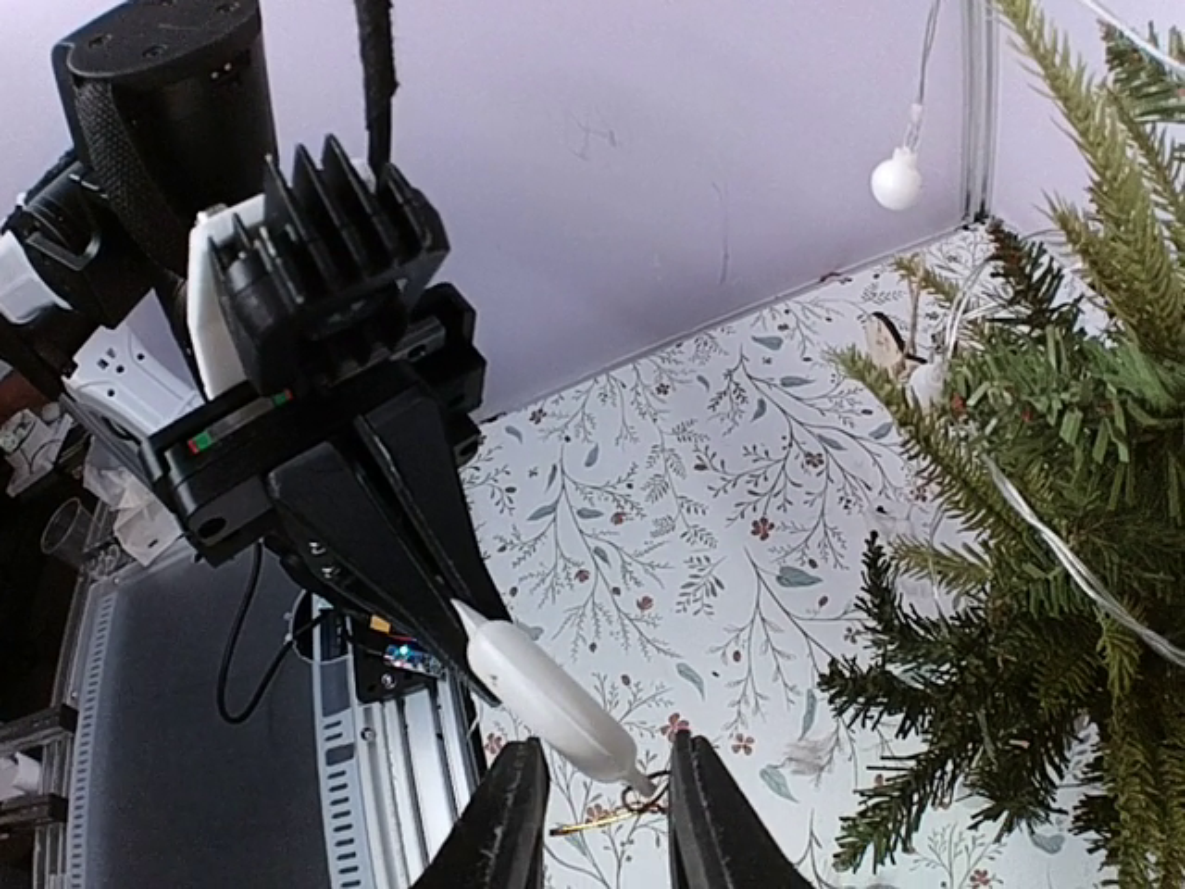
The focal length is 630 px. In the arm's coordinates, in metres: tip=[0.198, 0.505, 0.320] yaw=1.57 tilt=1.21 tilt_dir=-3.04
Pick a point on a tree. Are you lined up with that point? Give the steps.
Tree: at (1060, 397)
Where the gripper would land if it went straight down: (604, 764)
Gap right in the picture ≈ 0.091 m
Gap up in the picture ≈ 0.042 m
Picture right, in the arm's axes = (cos(yaw), sin(yaw)) = (cos(1.57), sin(1.57)) = (0.001, 1.000)
Picture up, in the arm's axes = (-sin(yaw), cos(yaw)) = (-1.000, 0.001)
Move = gap right · picture right + gap up · picture up = 0.091 · (0.001, 1.000) + 0.042 · (-1.000, 0.001) = (-0.042, 0.091) m
Target = tip + move = (0.198, 0.505) + (-0.042, 0.091) = (0.156, 0.596) m
Distance to move = √((-0.042)² + 0.091²) = 0.100 m
Lined up (within 0.02 m)? 0.100 ≥ 0.02, so no
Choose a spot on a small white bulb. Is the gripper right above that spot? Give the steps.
Small white bulb: at (895, 176)
Where the gripper would land if it went straight down: (604, 764)
Gap right in the picture ≈ 0.093 m
Gap up in the picture ≈ 0.134 m
Picture right, in the arm's axes = (cos(yaw), sin(yaw)) = (cos(1.57), sin(1.57)) = (0.001, 1.000)
Picture up, in the arm's axes = (-sin(yaw), cos(yaw)) = (-1.000, 0.001)
Move = gap right · picture right + gap up · picture up = 0.093 · (0.001, 1.000) + 0.134 · (-1.000, 0.001) = (-0.134, 0.093) m
Target = tip + move = (0.198, 0.505) + (-0.134, 0.093) = (0.064, 0.598) m
Distance to move = √((-0.134)² + 0.093²) = 0.163 m
Lined up (within 0.02 m)? 0.163 ≥ 0.02, so no
